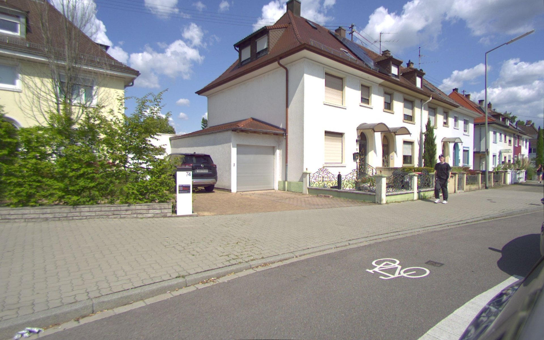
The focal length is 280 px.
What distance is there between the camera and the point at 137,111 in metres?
6.94

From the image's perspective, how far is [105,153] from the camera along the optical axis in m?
6.59

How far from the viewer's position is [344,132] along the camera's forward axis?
14.9 metres

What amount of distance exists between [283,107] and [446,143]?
18.1 metres

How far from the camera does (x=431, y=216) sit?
8.04 metres

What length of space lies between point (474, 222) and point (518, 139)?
48.0 m

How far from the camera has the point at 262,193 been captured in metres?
12.1

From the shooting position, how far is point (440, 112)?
2286cm

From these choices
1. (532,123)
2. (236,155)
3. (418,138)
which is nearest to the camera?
(236,155)

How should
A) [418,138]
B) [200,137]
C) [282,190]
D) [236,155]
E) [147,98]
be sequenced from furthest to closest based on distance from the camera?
[418,138] → [200,137] → [282,190] → [236,155] → [147,98]

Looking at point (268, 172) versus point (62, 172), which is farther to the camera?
point (268, 172)

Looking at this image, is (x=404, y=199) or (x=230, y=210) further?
(x=404, y=199)

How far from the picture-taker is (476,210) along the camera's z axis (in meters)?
9.09

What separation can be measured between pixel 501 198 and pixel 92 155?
1516 centimetres

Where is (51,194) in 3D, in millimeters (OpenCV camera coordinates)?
(-4858, 601, 6310)

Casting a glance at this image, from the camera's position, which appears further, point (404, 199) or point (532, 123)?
point (532, 123)

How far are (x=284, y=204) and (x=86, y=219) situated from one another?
5540 millimetres

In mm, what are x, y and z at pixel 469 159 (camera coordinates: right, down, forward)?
(20027, -743, 27973)

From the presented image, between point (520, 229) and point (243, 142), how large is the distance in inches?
384

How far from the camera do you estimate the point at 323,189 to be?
39.4 feet

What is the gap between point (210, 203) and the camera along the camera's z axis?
363 inches

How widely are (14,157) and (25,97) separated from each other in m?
10.3

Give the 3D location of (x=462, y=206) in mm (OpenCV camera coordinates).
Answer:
(6605, 1315, 9562)
